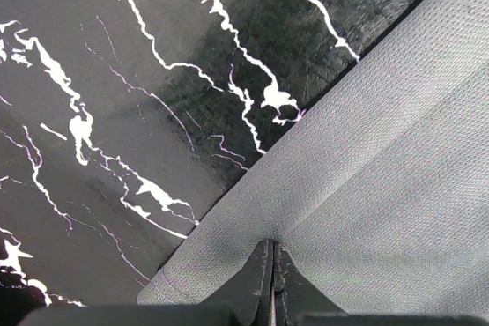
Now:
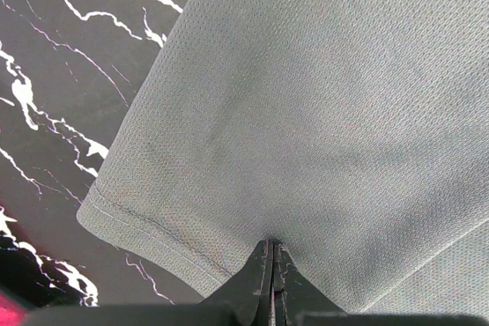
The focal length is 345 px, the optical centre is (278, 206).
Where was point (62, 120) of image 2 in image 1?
[118, 157]
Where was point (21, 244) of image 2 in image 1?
[30, 282]
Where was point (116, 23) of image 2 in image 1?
[201, 74]
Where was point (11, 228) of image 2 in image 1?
[22, 264]
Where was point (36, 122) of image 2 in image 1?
[87, 158]
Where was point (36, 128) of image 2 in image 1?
[85, 163]
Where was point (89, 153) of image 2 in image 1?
[139, 191]
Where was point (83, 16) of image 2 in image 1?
[167, 65]
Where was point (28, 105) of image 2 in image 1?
[83, 141]
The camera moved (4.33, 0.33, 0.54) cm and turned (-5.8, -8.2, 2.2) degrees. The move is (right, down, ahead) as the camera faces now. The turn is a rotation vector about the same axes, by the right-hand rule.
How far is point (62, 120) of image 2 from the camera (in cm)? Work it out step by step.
Same point in image 1: (118, 157)
Lens distortion: small
Corrected for the turn = (118, 157) rotated by (5.8, 8.2, -2.2) degrees = (170, 129)
Disparity in x = 170 - 62 = 108 px
Pixels from centre = 170 - 278 = -108 px
Depth = (focal length * move right - pixels from centre * move ahead) / disparity = (345 * 4.33 - (-108) * 0.54) / 108 = (1493.85 - (-58.32)) / 108 = 1552.17 / 108 = 14.4 cm
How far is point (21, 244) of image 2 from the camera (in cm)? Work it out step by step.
Same point in image 1: (30, 282)
Lens distortion: small
Corrected for the turn = (30, 282) rotated by (5.8, 8.2, -2.2) degrees = (104, 249)
Disparity in x = 104 - 21 = 83 px
Pixels from centre = 104 - 278 = -174 px
Depth = (focal length * move right - pixels from centre * move ahead) / disparity = (345 * 4.33 - (-174) * 0.54) / 83 = (1493.85 - (-93.96)) / 83 = 1587.81 / 83 = 19.1 cm
